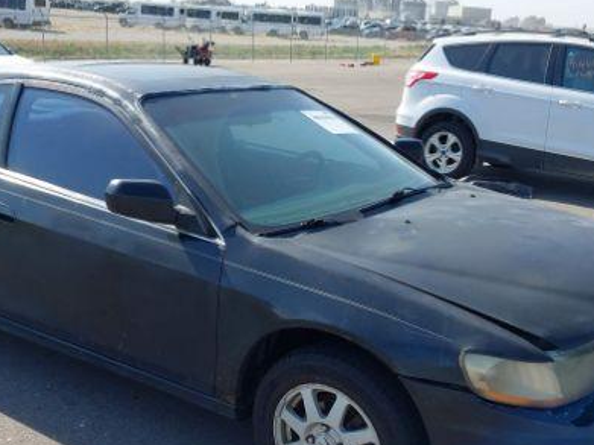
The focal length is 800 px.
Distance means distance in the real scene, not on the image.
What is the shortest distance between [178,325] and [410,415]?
1.06 m

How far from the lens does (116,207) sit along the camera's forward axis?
125 inches

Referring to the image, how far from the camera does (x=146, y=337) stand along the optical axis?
336 centimetres

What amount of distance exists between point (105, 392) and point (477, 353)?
217 cm

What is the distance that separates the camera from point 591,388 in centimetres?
263

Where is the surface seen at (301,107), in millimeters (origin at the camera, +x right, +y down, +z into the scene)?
(24, -614, 4299)

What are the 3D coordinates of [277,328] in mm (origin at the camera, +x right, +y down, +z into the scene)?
(-73, 394, 2937)

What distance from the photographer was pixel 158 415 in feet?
12.4

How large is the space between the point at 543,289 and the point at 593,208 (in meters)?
6.21

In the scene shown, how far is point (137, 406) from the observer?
387cm

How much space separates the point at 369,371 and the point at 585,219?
1607 millimetres

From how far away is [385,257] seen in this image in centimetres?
296

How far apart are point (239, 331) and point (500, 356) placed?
3.33 feet

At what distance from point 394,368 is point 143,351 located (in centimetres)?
123

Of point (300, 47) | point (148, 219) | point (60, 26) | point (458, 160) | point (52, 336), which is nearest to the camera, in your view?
point (148, 219)

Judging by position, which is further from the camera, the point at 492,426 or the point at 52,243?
the point at 52,243

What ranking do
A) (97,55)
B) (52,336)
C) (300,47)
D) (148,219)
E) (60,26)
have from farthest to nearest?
(60,26) → (300,47) → (97,55) → (52,336) → (148,219)

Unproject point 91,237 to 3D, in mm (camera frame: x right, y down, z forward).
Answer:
(-895, 67, 3485)

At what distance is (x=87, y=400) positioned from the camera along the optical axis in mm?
3914

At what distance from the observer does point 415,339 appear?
263 cm

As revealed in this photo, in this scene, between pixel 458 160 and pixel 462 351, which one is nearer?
pixel 462 351

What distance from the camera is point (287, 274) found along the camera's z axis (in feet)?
9.66

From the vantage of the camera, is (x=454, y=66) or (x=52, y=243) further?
(x=454, y=66)
